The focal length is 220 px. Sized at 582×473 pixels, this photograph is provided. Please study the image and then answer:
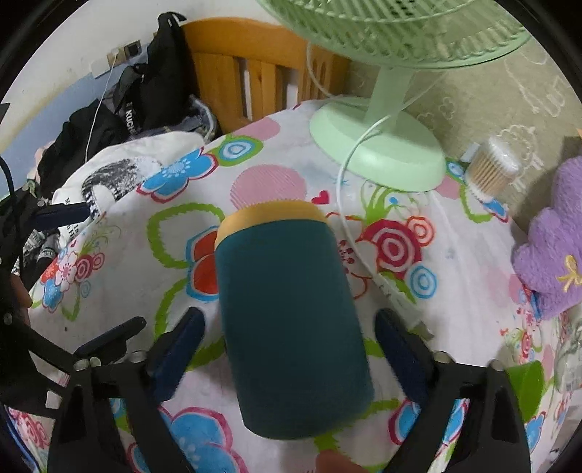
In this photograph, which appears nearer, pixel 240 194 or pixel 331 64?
pixel 240 194

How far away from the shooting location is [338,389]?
0.073 meters

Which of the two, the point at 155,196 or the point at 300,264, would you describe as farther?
the point at 155,196

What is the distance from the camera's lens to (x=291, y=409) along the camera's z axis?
0.069m

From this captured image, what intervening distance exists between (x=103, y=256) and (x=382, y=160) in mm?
270

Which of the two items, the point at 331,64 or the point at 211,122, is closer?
the point at 331,64

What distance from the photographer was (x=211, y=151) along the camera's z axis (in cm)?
20.8

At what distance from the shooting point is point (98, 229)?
160 mm

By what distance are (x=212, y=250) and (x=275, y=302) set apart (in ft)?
0.286

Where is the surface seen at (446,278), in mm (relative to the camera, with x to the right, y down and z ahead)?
(131, 25, 152)

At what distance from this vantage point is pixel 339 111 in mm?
222

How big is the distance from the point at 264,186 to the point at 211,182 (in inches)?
1.91

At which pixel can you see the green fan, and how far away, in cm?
[378,145], 19.3 cm

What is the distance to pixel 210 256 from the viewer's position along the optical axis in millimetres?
153

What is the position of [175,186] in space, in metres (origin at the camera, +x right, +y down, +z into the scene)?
(-0.106, -0.058, 0.185)

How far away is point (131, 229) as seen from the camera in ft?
0.530

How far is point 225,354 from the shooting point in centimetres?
12.4

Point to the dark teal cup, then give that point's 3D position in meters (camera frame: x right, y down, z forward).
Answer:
(287,320), at (-0.001, 0.028, 0.083)
